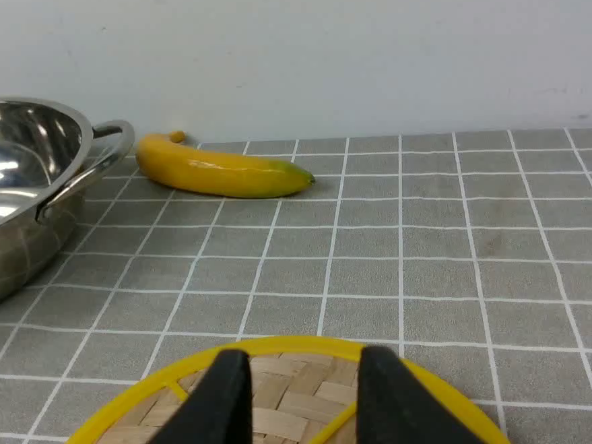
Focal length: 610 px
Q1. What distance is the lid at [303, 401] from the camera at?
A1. around 11.1in

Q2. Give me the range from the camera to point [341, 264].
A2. around 15.9in

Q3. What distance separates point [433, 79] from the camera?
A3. around 20.6in

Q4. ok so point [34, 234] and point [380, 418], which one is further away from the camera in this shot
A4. point [34, 234]

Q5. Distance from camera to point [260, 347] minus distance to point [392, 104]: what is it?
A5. around -8.5in

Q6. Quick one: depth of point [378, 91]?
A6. around 21.0in

